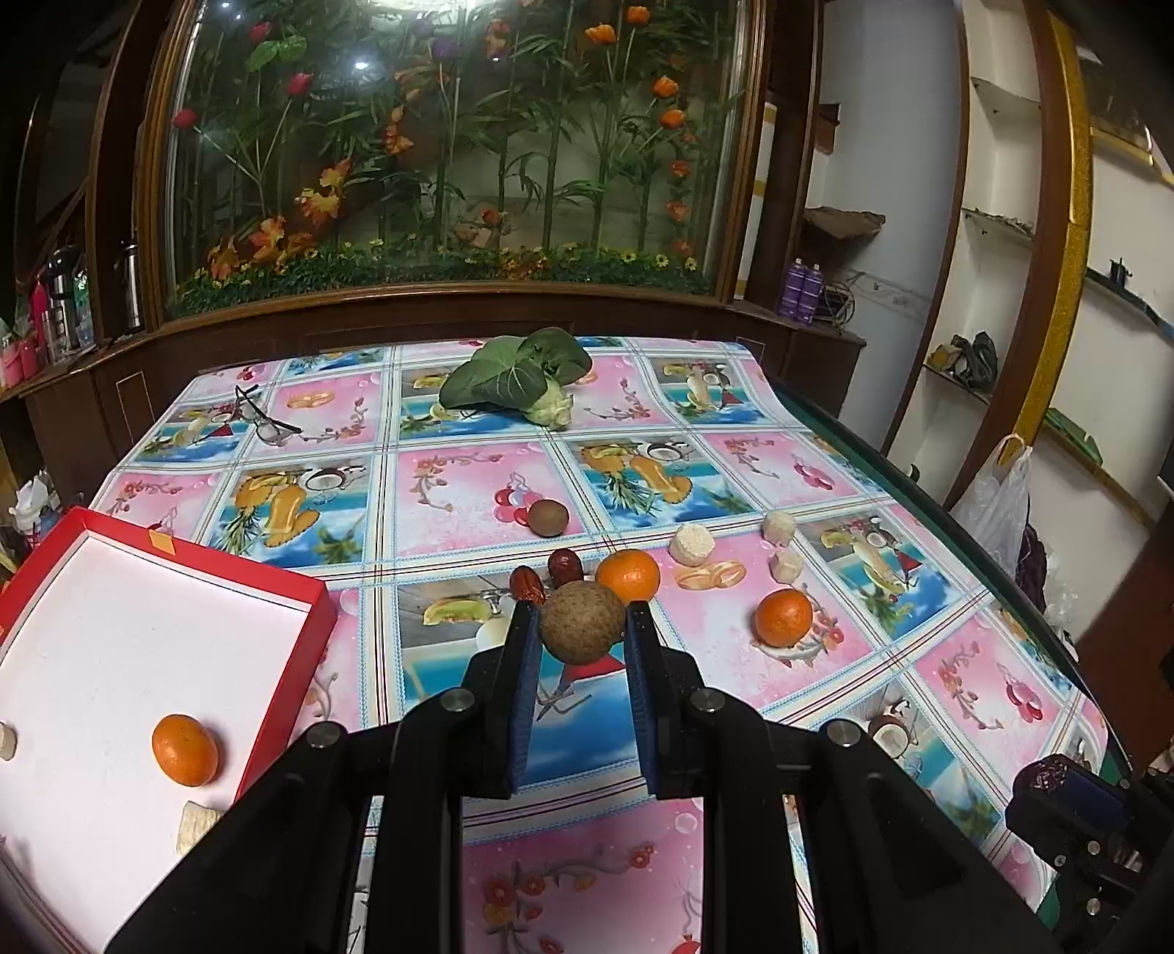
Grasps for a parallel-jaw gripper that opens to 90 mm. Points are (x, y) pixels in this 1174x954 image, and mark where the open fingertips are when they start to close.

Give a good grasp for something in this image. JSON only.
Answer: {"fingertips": [[517, 514], [581, 539]]}

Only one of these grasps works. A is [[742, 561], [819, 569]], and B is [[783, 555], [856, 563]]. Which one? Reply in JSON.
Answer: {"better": "A", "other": "slips"}

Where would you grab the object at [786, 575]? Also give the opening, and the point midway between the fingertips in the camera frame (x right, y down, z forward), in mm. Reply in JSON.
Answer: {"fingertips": [[760, 570], [806, 571]], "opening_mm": 37, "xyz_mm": [131, 48, 270]}

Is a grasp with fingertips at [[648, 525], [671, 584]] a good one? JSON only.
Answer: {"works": false, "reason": "slips"}

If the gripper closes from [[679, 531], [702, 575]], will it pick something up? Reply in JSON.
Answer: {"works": true}

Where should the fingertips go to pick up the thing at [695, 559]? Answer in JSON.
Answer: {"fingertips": [[654, 540], [725, 565]]}

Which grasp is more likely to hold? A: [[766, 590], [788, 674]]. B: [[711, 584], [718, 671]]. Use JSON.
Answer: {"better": "A", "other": "misses"}

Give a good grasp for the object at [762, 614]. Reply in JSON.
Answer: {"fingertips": [[738, 605], [816, 654]]}

